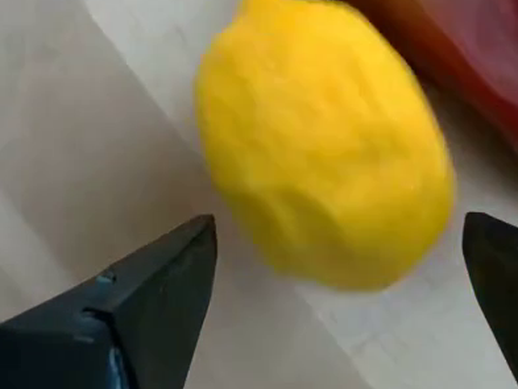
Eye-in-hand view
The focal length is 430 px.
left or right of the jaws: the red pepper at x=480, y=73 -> Right
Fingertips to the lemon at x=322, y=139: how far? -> Roughly 4.0 cm
